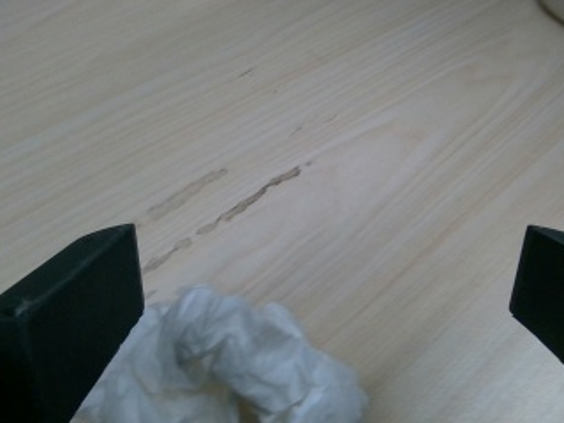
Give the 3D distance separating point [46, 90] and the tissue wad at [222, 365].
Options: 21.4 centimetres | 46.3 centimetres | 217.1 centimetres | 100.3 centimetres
21.4 centimetres
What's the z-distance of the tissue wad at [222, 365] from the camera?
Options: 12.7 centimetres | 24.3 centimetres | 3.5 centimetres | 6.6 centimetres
12.7 centimetres
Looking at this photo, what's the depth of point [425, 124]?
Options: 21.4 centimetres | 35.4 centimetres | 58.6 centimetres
21.4 centimetres
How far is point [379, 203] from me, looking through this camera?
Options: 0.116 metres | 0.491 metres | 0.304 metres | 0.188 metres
0.188 metres
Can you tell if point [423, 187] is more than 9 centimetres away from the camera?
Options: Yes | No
Yes
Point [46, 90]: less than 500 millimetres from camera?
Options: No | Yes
Yes
